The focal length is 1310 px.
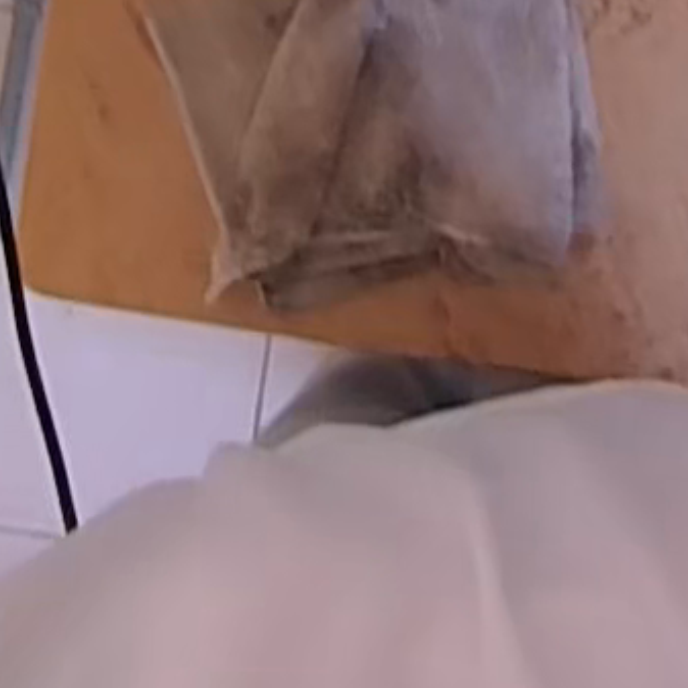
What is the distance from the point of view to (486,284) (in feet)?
2.380

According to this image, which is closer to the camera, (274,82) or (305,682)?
(305,682)

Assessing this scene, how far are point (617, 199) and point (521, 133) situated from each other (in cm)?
8.0

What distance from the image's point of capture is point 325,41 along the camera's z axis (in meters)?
0.687

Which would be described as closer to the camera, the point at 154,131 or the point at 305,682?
the point at 305,682

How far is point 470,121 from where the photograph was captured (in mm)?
691

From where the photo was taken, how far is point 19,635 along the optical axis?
297 millimetres

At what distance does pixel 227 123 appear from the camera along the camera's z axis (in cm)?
72.5

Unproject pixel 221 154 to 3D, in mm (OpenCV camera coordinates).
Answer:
(-69, -106, 729)

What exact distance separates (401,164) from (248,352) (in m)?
0.146

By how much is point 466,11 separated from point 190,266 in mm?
209

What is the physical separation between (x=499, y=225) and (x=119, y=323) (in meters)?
0.220

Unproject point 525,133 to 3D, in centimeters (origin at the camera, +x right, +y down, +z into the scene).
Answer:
(9.6, -11.1, 68.7)

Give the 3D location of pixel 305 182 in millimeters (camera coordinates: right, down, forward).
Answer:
(-21, -86, 696)

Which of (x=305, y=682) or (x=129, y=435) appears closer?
(x=305, y=682)

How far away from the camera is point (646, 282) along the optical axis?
2.403 feet

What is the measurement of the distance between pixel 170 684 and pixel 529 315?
475 millimetres

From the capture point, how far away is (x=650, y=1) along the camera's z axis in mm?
714

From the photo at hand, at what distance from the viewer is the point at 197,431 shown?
753mm

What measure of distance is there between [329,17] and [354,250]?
0.416ft

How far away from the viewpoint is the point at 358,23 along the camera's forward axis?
685 mm
